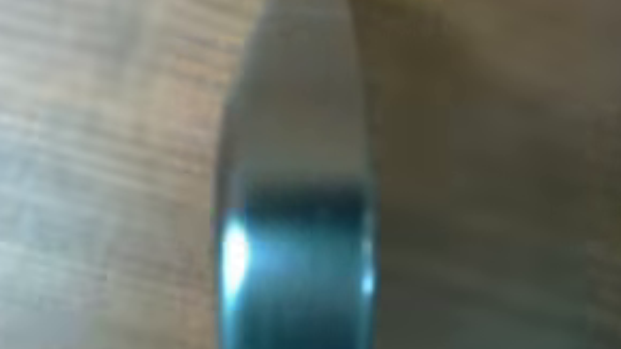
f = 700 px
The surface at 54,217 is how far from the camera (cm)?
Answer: 11.2 cm
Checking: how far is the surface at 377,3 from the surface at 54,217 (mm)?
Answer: 61 mm
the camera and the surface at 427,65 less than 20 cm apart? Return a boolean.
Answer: true
